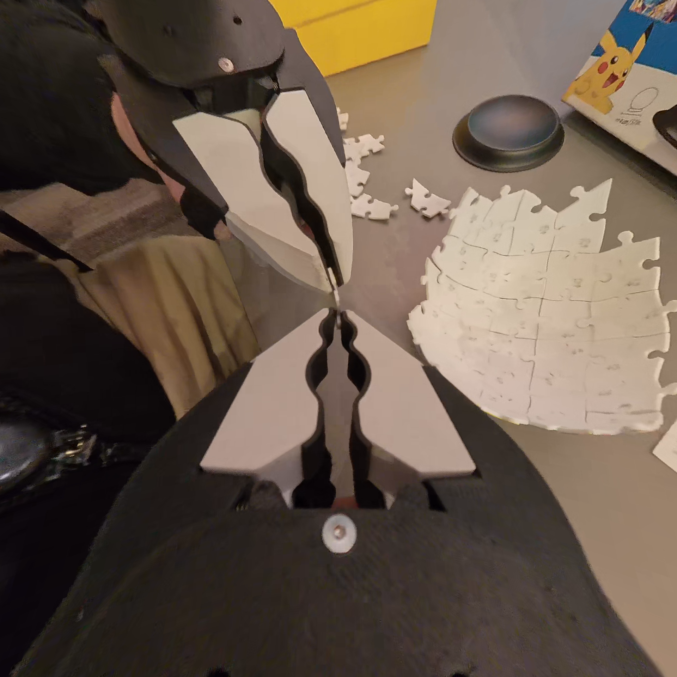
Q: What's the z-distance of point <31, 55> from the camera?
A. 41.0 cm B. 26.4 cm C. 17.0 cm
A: C
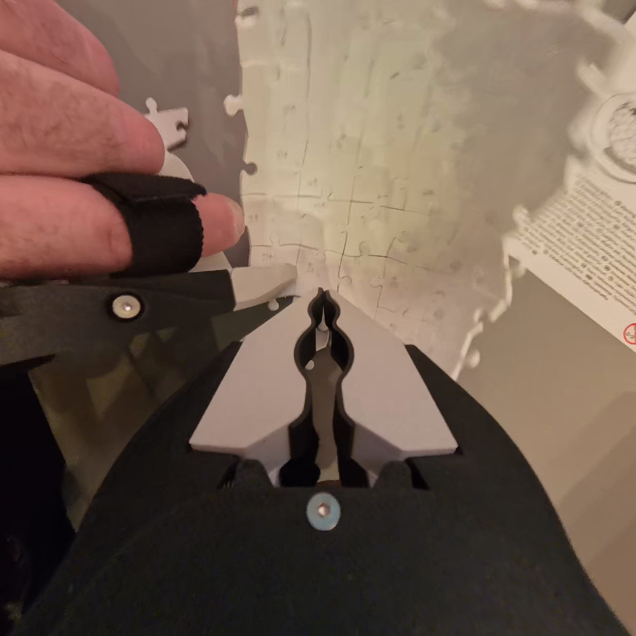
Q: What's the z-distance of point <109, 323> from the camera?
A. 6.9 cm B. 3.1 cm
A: A
